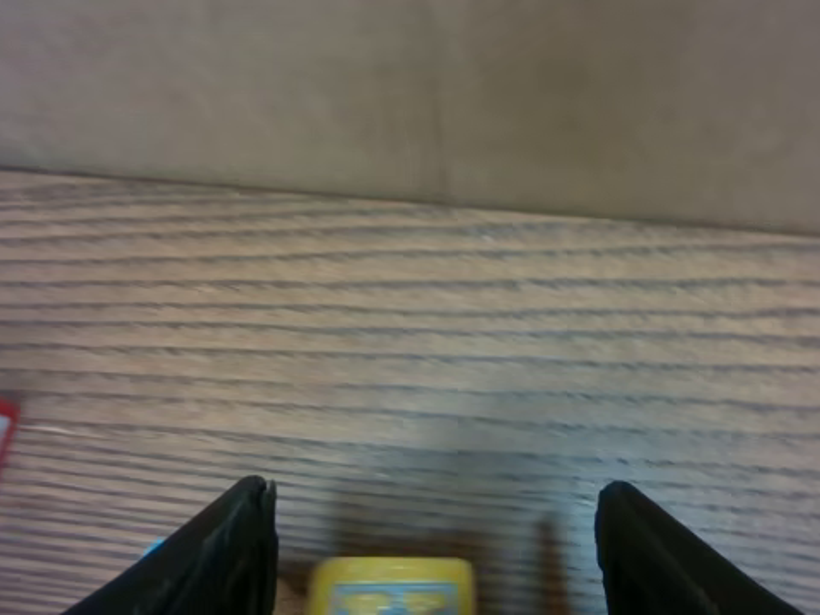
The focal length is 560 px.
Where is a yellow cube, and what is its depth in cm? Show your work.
Pixel: (393, 588)
Endpoints: (310, 585), (474, 585)
Span in the image = 474 - 310 = 164 px
True span ≈ 3.1 cm
Depth = focal length × true span / span in the image = 560 × 3.1 / 164 = 10.6 cm
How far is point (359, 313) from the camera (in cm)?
16.0
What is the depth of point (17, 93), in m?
0.16
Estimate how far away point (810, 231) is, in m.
0.16
